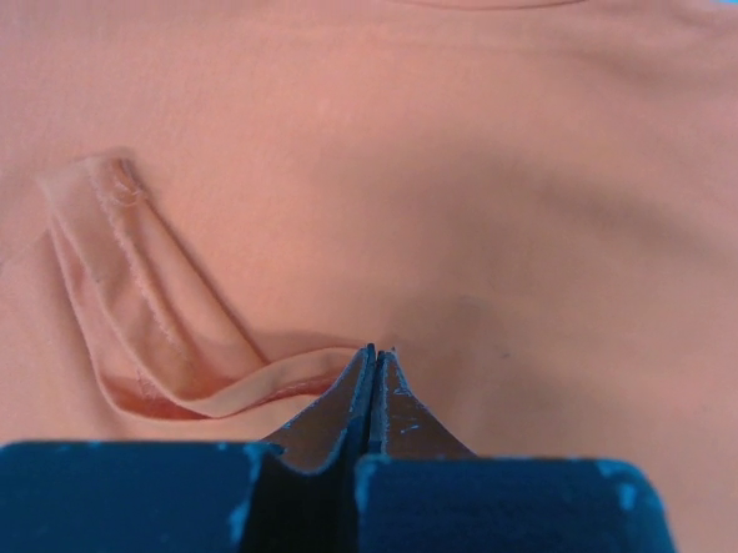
1. For the next grasp on the orange cloth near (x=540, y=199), shift left or shift right? Reply in plain English.
For the orange cloth, it's right.
2. What's the approach-axis offset to the orange cloth from the fingertips in cm? No need to be exact. Reply in plain English.
The orange cloth: 5 cm.
